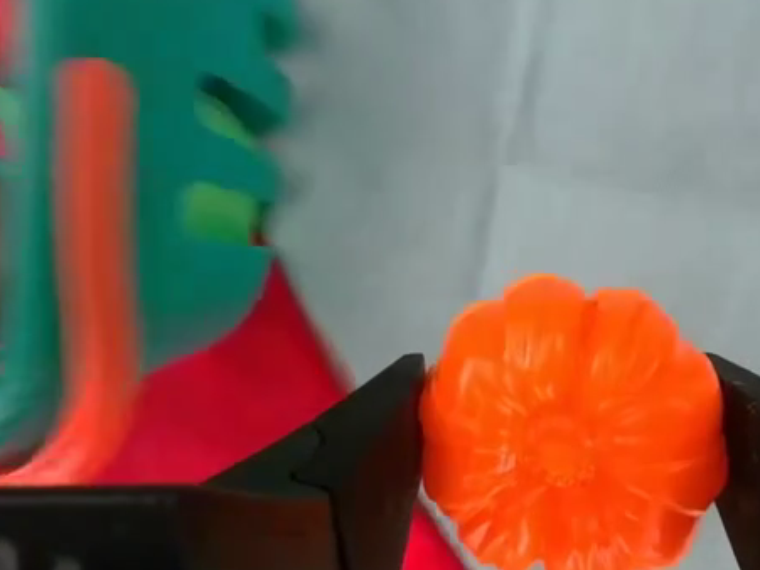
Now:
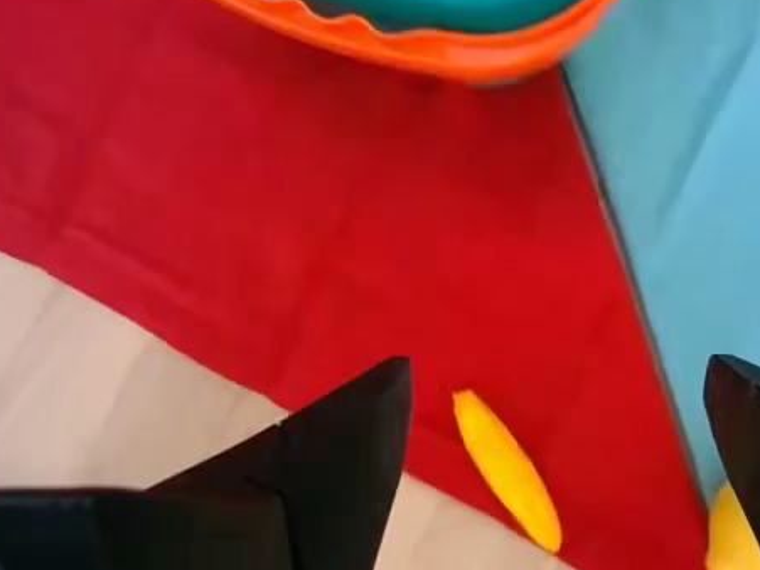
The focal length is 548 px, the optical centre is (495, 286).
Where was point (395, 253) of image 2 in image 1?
hidden
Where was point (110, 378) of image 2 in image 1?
out of view
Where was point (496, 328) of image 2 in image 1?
out of view
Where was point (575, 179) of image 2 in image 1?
hidden
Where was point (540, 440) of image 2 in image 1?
out of view
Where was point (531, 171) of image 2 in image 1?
[284, 415]
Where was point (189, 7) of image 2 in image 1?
out of view
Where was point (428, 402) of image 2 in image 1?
out of view
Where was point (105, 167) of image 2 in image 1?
out of view
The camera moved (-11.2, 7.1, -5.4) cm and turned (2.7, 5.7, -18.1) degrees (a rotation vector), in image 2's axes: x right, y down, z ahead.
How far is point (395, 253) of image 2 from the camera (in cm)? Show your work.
In image 1: hidden, so can't triangulate
Depth by eye ≈ 22.3 cm
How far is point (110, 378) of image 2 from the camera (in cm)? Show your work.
In image 1: out of view, so can't triangulate
Depth by eye ≈ 22.3 cm
